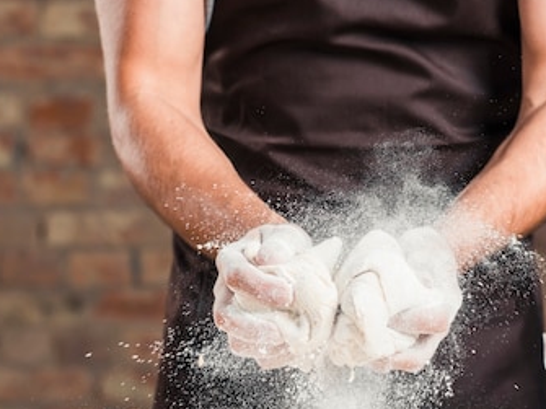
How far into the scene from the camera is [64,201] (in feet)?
9.11

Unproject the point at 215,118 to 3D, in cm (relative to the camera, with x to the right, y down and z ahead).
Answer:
(-8, -11, 185)

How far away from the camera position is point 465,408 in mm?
1700

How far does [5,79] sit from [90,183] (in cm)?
27

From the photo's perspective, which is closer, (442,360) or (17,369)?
(442,360)

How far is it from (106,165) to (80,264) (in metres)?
0.21

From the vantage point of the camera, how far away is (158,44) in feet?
5.71

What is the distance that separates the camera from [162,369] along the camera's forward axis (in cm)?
179

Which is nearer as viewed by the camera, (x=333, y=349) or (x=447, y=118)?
(x=333, y=349)

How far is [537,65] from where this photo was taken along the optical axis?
1.75m

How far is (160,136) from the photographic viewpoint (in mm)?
1652

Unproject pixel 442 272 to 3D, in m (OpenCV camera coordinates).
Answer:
(0.15, 0.06, 1.22)

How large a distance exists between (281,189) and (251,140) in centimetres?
8

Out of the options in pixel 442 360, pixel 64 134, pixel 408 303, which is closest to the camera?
pixel 408 303

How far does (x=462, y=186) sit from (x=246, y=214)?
15.2 inches

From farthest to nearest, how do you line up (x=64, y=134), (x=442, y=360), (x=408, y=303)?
1. (x=64, y=134)
2. (x=442, y=360)
3. (x=408, y=303)

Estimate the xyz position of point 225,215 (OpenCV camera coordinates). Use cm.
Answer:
(-5, 1, 152)

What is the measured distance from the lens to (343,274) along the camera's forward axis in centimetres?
119

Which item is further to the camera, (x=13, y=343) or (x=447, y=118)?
(x=13, y=343)

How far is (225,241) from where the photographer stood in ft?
4.98

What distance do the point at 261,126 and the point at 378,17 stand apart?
20 centimetres

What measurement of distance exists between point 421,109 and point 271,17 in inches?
8.8

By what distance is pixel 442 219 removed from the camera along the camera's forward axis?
1510 mm
